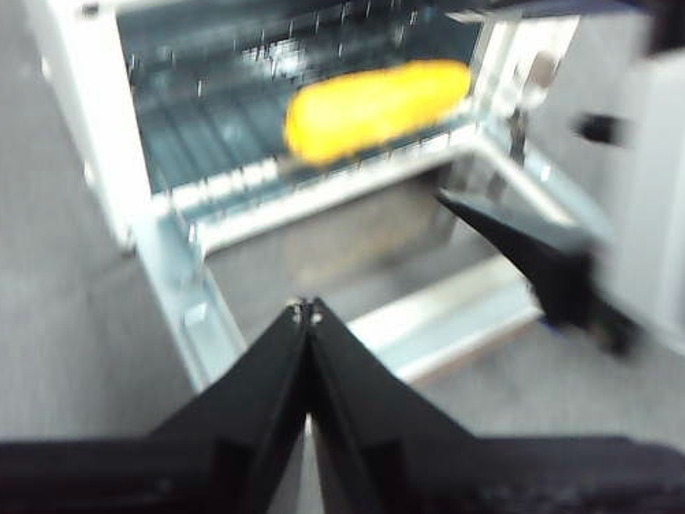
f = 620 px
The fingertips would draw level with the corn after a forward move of 10.6 inches.
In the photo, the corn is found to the right of the gripper.
